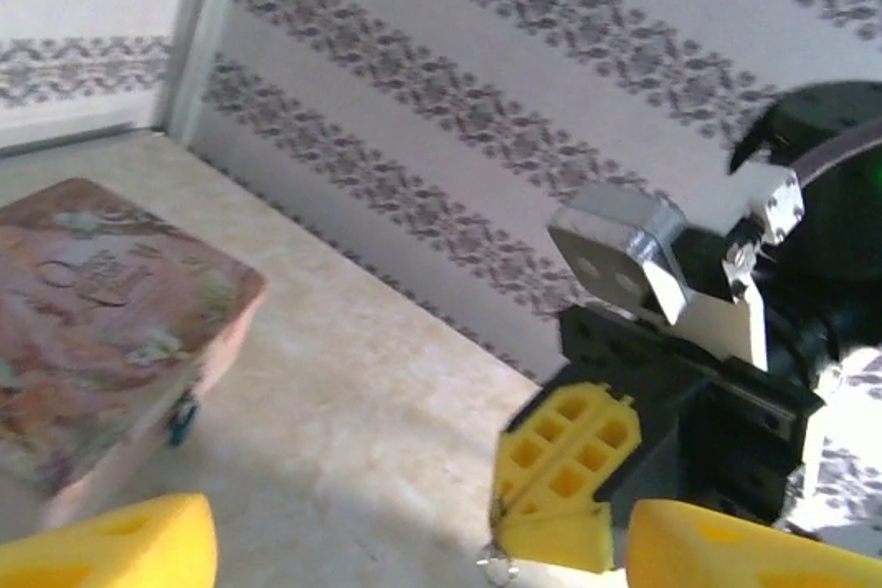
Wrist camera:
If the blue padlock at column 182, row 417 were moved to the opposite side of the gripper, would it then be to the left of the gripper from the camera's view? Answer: No
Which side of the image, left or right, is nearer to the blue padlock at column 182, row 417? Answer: Left
